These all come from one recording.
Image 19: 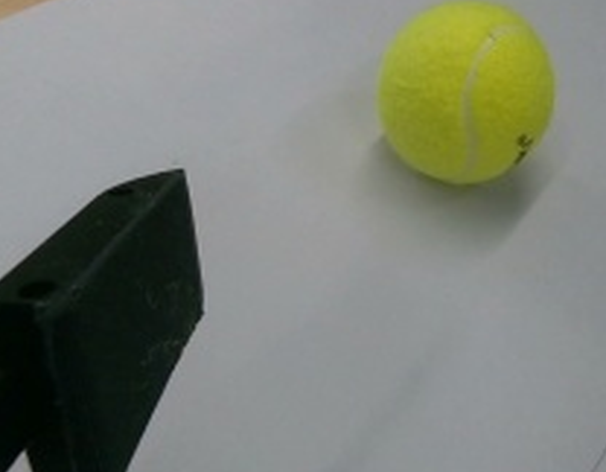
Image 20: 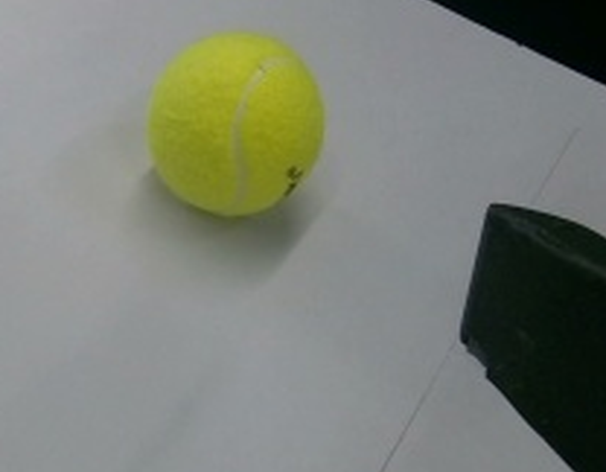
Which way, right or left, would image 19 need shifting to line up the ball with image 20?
left
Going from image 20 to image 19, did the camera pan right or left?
left
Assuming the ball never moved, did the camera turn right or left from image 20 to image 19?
left
